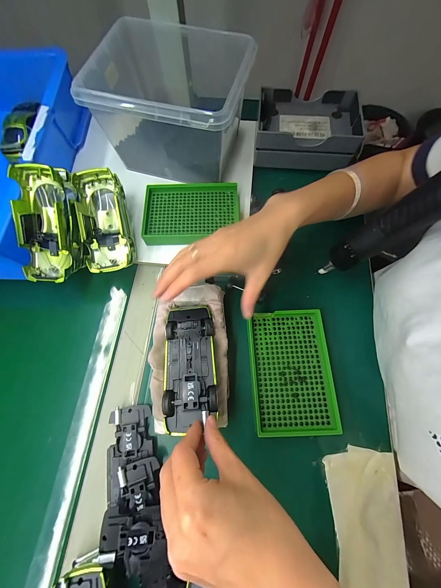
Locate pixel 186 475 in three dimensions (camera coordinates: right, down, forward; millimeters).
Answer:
(-22, 116, 143)

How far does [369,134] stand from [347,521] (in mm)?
1142

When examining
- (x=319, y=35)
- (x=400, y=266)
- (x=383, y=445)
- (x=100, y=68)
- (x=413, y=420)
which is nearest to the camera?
(x=413, y=420)

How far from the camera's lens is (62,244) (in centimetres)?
26.9

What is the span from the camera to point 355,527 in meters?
0.230

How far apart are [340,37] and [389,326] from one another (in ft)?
2.958

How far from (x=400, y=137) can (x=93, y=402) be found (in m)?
1.271

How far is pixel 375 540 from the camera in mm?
225

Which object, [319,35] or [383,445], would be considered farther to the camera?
[319,35]

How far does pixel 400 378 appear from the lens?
0.681ft

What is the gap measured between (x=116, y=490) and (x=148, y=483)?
34mm

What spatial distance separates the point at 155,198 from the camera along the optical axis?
0.343 meters

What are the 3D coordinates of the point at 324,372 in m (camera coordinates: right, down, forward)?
(0.125, 0.094, 0.266)

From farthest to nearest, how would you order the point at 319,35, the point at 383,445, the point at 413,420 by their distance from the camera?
the point at 319,35 > the point at 383,445 > the point at 413,420

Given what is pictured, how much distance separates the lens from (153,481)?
0.230 metres

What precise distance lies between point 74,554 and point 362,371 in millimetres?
377

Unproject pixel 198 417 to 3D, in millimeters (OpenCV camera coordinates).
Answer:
(-21, 117, 210)

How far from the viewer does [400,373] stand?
20.7 cm

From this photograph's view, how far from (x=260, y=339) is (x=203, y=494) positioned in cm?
17.1

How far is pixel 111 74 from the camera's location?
1.030ft

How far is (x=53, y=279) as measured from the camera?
27.6 centimetres

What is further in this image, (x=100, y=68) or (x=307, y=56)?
(x=307, y=56)
